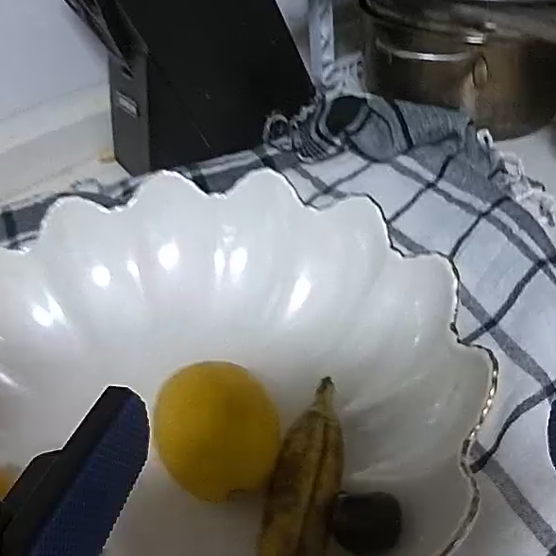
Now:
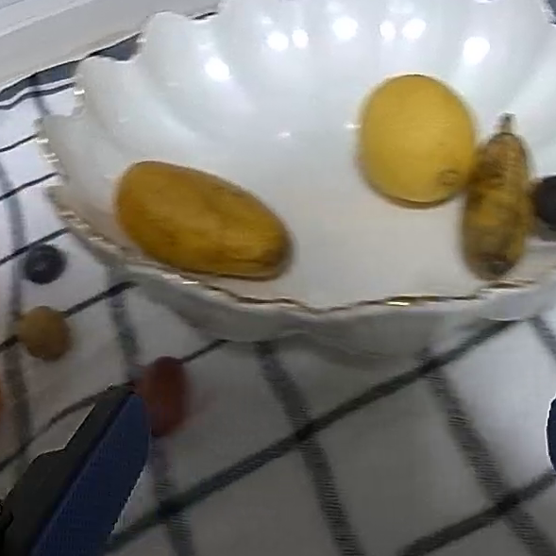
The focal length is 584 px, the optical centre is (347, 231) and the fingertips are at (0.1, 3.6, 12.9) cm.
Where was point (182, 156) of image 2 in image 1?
[11, 415]
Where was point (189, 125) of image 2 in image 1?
[17, 376]
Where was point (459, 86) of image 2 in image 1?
[272, 350]
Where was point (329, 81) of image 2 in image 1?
[157, 321]
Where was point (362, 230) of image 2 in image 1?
[162, 539]
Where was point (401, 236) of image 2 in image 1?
[200, 549]
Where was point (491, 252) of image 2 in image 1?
out of view
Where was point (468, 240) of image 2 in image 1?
out of view
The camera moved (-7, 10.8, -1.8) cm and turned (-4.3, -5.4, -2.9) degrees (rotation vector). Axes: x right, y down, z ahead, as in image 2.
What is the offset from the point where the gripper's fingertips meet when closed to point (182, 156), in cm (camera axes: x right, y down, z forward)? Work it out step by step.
Match in image 1: (11, 415)
Lens distortion: too large to triangulate
Estimated depth ≈ 30.4 cm
Right of the camera ≈ -8.9 cm
Down from the camera ≈ -4.0 cm
Offset = (right, down, depth) - fingertips = (-8.9, -4.0, 30.4) - (0.1, 3.6, 12.9) = (-9.0, -7.6, 17.5) cm
Between the fingers? no
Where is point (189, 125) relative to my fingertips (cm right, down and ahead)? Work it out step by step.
Match in image 1: (17, 376)
Lens distortion: too large to triangulate
Estimated depth ≈ 31.7 cm
Right of the camera ≈ -8.9 cm
Down from the camera ≈ -6.0 cm
Offset = (right, down, depth) - fingertips = (-8.9, -6.0, 31.7) - (0.1, 3.6, 12.9) = (-9.0, -9.6, 18.8) cm
Between the fingers? no
